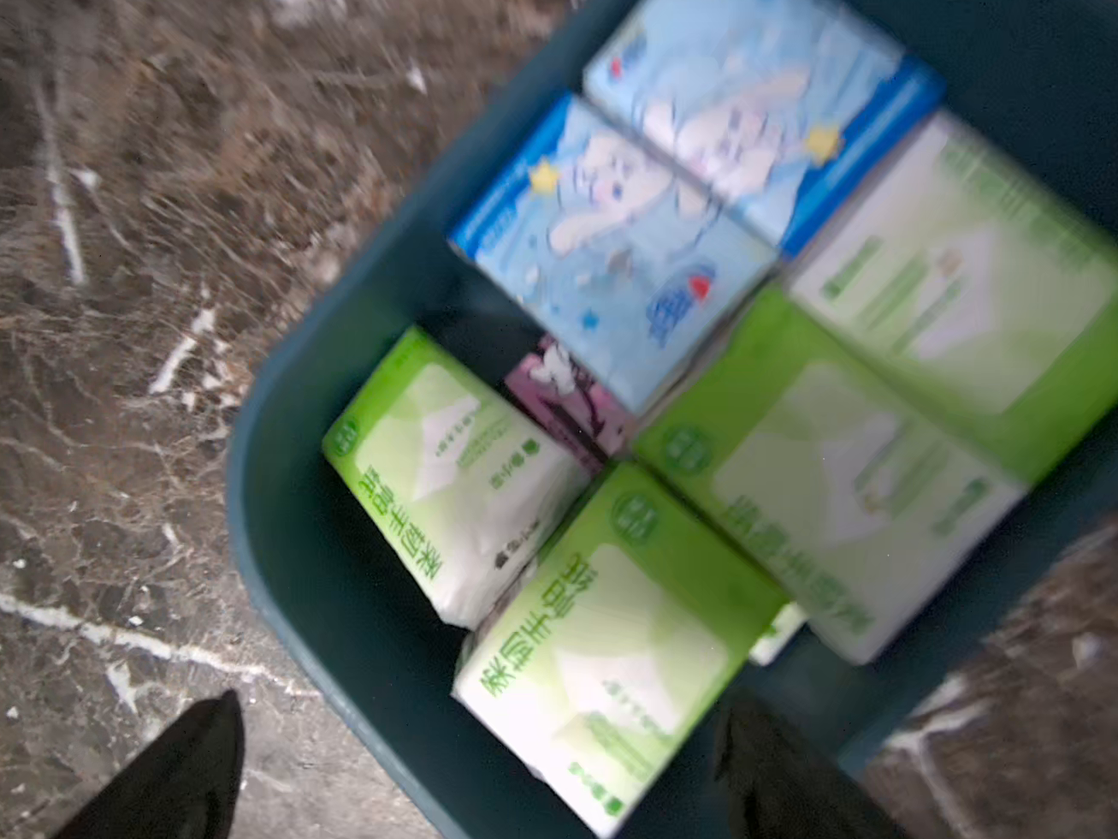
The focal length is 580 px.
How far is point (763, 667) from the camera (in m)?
0.163
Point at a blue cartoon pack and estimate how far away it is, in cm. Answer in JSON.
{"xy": [741, 66], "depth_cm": 15.0}
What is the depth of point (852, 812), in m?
0.067
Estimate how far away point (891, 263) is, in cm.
14.1
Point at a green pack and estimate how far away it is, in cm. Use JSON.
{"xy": [467, 487], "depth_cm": 15.6}
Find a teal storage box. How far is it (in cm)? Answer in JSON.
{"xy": [1072, 84], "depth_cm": 14.6}
